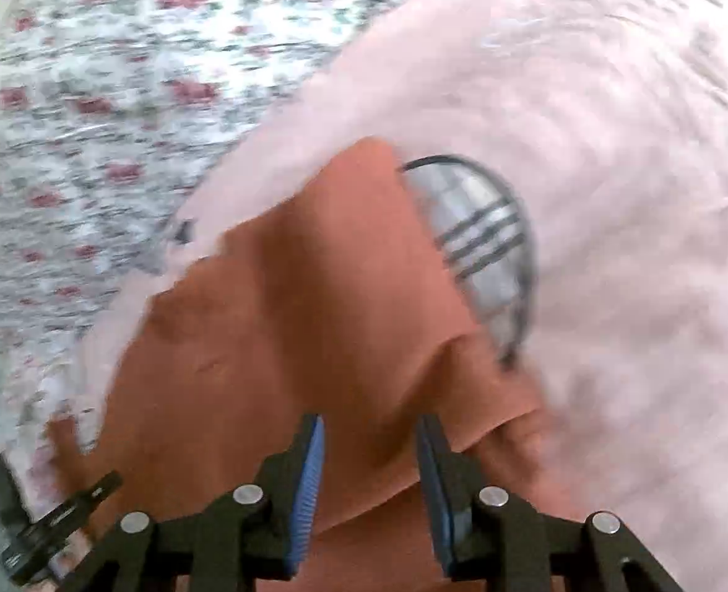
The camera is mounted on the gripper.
farther target (pixel <546, 52>, pixel <639, 131>) ... pixel <546, 52>
pixel <598, 178> distance from lens ... 15.9 cm
depth at pixel <584, 347> ... 14.5 cm
deeper of pixel <434, 198> and pixel <210, 25> ... pixel <210, 25>
pixel <59, 361> range from camera ... 54.7 cm
